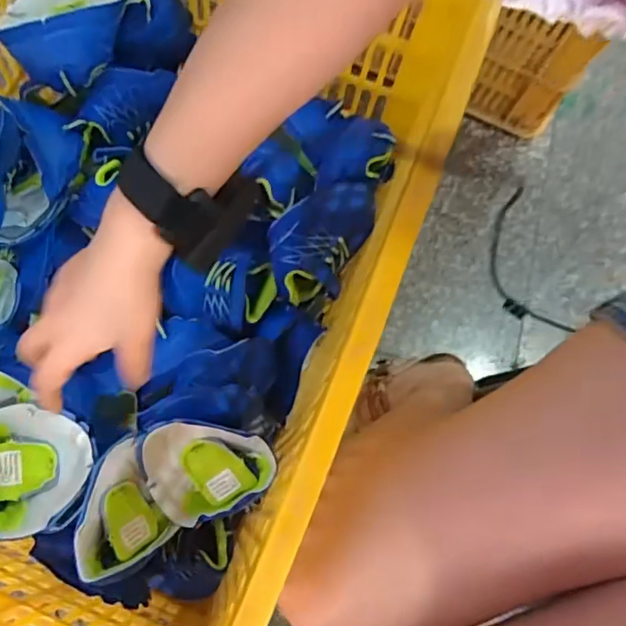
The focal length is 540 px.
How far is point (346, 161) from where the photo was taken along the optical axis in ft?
1.929

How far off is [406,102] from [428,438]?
0.426 meters

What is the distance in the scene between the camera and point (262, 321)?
61.7 cm

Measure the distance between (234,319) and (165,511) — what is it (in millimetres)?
222

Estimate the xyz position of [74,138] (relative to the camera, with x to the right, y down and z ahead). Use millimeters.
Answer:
(-243, -173, 541)

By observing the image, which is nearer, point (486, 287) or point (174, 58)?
point (174, 58)

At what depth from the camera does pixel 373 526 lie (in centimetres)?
33.7

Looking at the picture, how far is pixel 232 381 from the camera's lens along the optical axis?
524mm

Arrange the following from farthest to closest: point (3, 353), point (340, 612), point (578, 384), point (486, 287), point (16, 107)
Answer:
point (486, 287)
point (3, 353)
point (16, 107)
point (578, 384)
point (340, 612)

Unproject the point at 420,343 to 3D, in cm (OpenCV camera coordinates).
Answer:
(14.4, 4.8, 78.2)

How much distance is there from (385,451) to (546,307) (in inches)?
20.02

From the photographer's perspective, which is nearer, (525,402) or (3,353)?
(525,402)

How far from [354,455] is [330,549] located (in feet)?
0.306

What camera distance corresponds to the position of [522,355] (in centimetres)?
80.2

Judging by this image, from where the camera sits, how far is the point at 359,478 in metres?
0.380

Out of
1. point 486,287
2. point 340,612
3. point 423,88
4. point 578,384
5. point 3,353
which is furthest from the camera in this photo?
point 486,287

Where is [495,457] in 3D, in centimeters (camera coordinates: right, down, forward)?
(11.2, 9.3, 35.1)

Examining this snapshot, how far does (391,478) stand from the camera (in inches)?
14.51

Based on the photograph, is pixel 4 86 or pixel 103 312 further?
pixel 4 86

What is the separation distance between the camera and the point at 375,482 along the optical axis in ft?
1.213

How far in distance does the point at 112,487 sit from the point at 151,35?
1.531 feet

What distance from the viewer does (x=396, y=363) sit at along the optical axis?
0.742 metres

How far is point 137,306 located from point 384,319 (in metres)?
0.150
